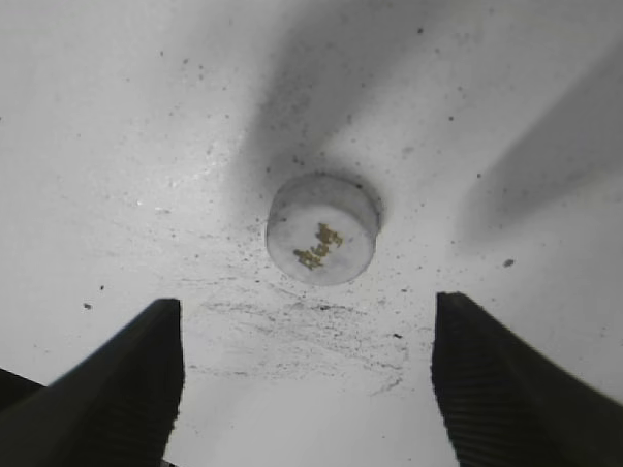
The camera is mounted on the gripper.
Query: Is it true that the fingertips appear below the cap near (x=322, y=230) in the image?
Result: Yes.
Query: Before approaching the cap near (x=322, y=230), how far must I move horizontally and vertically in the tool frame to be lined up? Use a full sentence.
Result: Aligning the claw with the cap near (x=322, y=230) in the gripper frame takes 0.1 inches to the right and 0.8 inches up.
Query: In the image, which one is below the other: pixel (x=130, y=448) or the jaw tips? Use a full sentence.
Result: Pixel (x=130, y=448) appears below the jaw tips in the image.
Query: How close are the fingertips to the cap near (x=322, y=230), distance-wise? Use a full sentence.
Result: The separation between the fingertips and the cap near (x=322, y=230) measures 1.0 inches.
